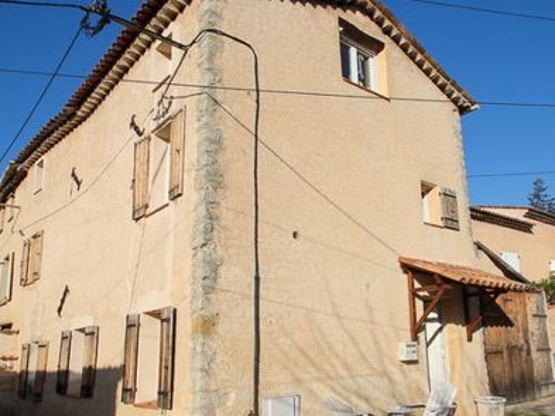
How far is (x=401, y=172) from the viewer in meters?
9.65

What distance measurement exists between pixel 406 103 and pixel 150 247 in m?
5.67

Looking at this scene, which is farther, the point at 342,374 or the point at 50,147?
the point at 50,147

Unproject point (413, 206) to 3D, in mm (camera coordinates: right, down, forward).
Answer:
(2539, -30, 9655)

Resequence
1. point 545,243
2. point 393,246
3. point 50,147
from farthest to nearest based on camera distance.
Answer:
point 545,243
point 50,147
point 393,246

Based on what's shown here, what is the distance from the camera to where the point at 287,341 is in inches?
277

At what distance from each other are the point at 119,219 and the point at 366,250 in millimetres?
4321

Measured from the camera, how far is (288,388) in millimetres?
6864

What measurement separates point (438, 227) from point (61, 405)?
7.99 meters

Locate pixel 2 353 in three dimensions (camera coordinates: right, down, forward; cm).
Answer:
(-737, 396, 1532)

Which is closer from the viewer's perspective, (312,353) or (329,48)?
(312,353)

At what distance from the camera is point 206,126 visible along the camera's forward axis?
24.0ft

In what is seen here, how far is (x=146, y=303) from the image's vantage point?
7924 millimetres

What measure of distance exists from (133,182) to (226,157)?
2675mm

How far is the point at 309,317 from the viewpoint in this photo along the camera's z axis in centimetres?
736

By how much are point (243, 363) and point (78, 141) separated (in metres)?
7.86

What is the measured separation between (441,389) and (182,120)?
546 centimetres

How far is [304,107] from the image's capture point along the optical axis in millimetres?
8459

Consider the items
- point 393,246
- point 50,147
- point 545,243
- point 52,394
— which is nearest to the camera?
point 393,246

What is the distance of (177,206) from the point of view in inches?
300

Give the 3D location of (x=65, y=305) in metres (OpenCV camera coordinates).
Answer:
(-4.25, 2.00, 11.37)

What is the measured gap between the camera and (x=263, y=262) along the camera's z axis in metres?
7.16

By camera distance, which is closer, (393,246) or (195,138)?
(195,138)
